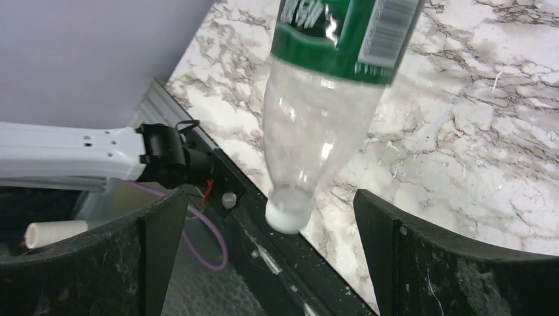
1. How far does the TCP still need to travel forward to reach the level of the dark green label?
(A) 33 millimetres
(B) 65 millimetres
A
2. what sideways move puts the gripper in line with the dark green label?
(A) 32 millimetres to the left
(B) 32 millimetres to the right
B
